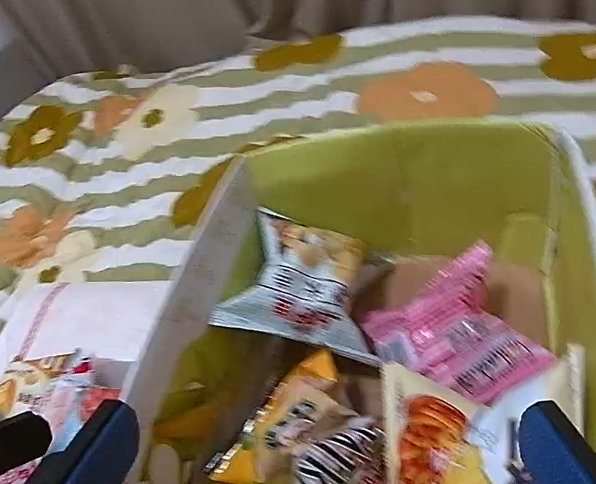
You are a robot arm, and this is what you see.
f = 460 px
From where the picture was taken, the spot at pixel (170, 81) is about 133.8 cm away.
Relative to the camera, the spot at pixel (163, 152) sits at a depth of 107.2 cm.
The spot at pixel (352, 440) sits 23.1 cm from the camera.
